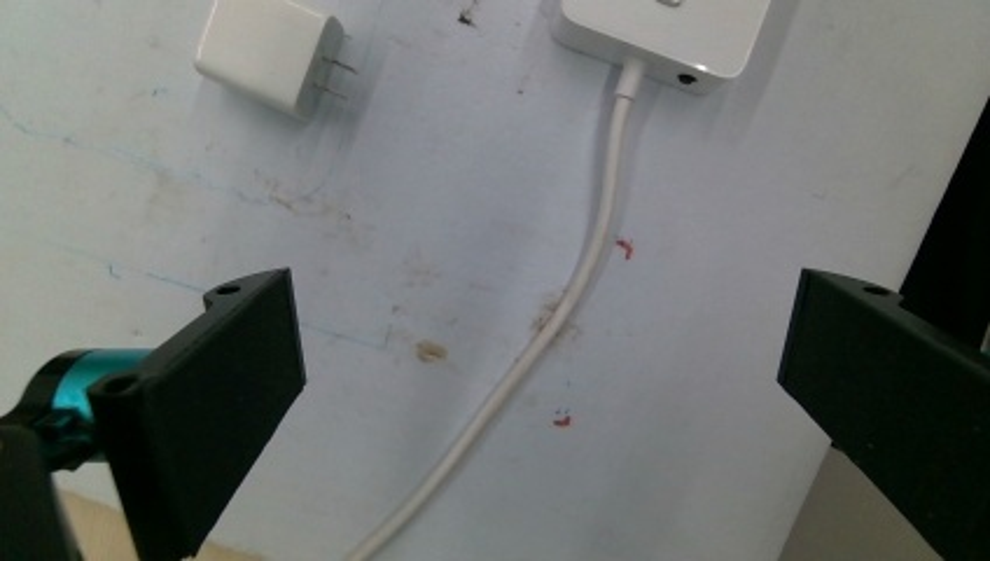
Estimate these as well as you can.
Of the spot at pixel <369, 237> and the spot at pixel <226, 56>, the spot at pixel <226, 56> is higher.
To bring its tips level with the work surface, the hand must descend 14.8 centimeters.
